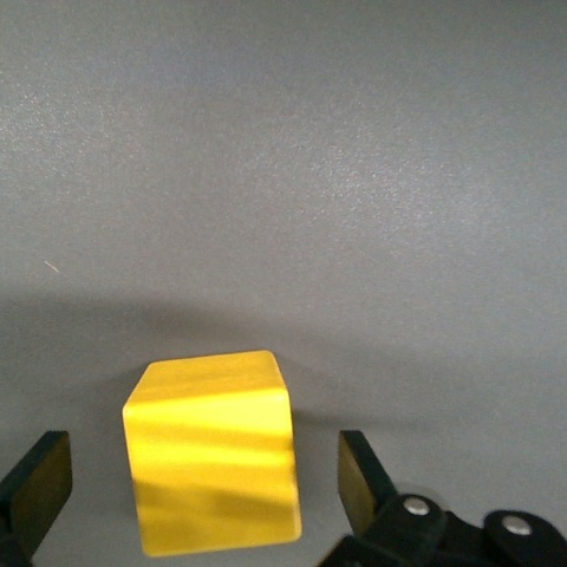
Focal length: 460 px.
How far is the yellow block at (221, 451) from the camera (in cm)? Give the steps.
Real size ~ 4.8 cm
Edges: (130, 462), (292, 444)
Size in the image = sqrt((292 - 130)**2 + (462 - 444)**2) = 163 px
Distance from the camera = focal length * real size / size in the image = 460 * 4.8 / 163 = 13.5 cm
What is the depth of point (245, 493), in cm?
13.6
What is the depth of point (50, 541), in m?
0.190
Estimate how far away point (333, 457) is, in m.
0.188
